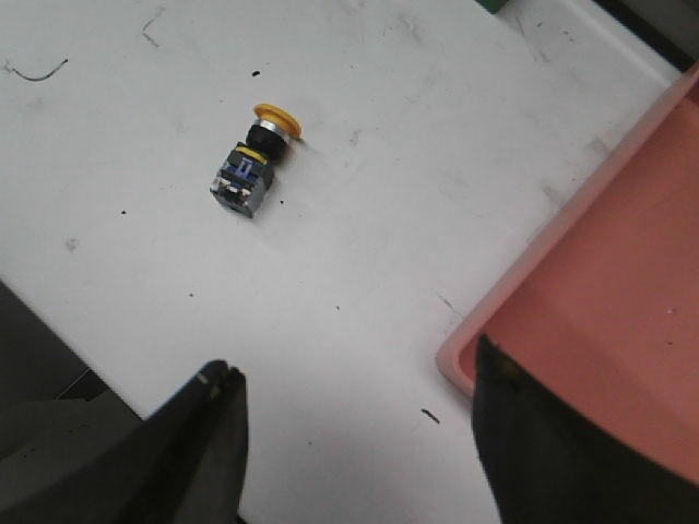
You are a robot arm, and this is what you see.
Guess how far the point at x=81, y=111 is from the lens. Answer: 41.0 cm
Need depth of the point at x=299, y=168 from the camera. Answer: 41.2 cm
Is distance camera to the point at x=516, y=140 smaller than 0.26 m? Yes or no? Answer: no
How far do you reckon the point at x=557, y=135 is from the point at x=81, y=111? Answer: 36.6 cm
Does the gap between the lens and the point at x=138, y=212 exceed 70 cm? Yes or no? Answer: no
